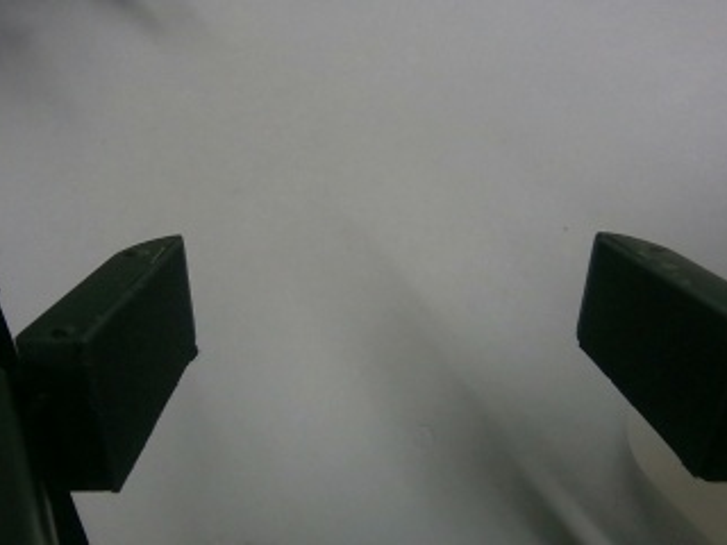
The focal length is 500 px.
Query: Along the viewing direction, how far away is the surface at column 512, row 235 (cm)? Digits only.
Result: 18.0
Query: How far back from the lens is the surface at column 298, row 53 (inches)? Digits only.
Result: 9.7
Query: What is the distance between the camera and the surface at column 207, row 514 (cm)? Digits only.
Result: 14.6
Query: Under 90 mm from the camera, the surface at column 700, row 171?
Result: no
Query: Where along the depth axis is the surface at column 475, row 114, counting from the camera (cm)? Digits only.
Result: 21.1
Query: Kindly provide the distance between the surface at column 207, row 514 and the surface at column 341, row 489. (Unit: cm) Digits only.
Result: 4.1
